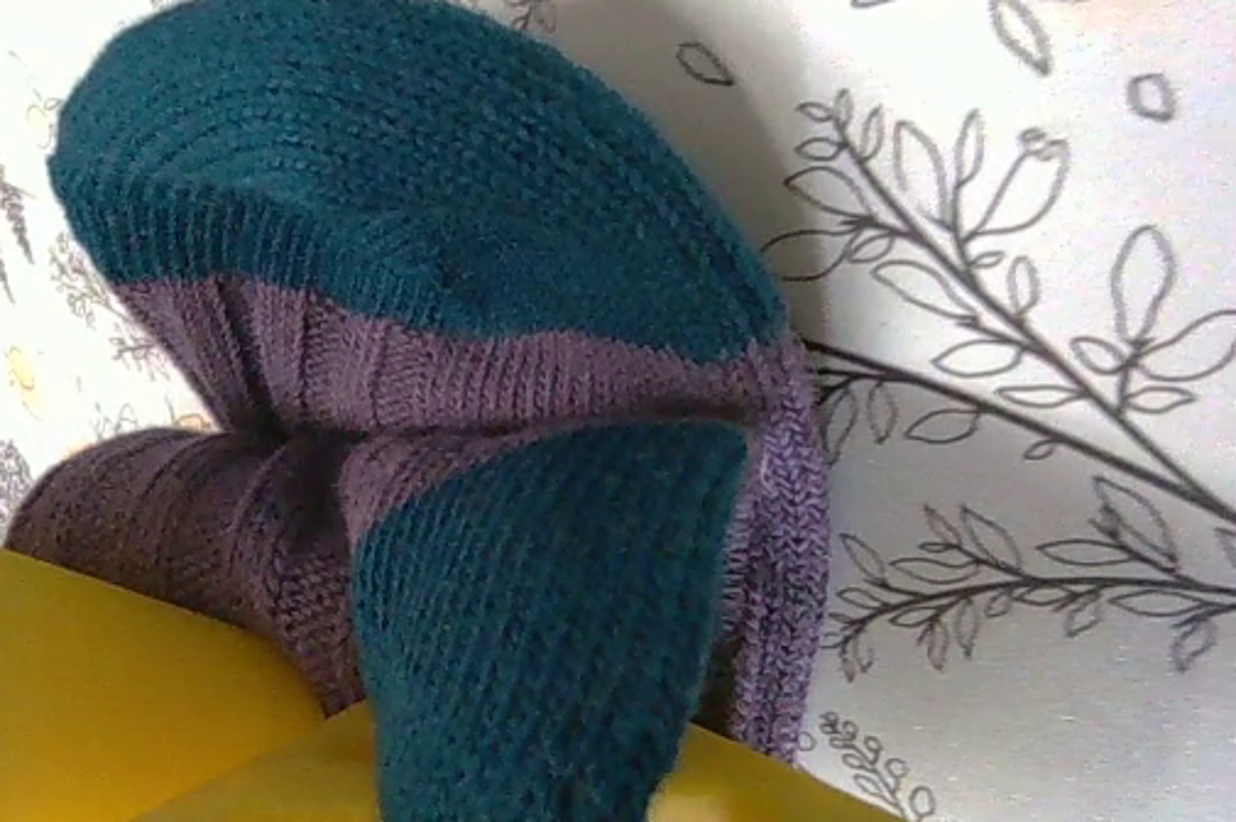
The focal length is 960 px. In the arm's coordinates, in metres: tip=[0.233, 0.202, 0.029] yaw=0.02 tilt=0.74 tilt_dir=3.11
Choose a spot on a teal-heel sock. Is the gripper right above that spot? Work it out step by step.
Teal-heel sock: pixel (431, 262)
Going straight down, the gripper lands at: (630, 632)
Error right in the picture ≈ -0.013 m
Error up in the picture ≈ 0.045 m
Picture right, in the arm's axes = (cos(yaw), sin(yaw)) = (cos(0.02), sin(0.02)) = (1.000, 0.020)
Picture up, in the arm's axes = (-sin(yaw), cos(yaw)) = (-0.020, 1.000)
Move = error right · picture right + error up · picture up = -0.013 · (1.000, 0.020) + 0.045 · (-0.020, 1.000) = (-0.014, 0.045) m
Goal = tip + move = (0.233, 0.202) + (-0.014, 0.045) = (0.219, 0.247) m
Length of the move = √((-0.014)² + 0.045²) = 0.047 m
Lined up (within 0.02 m)? 0.047 ≥ 0.02, so no
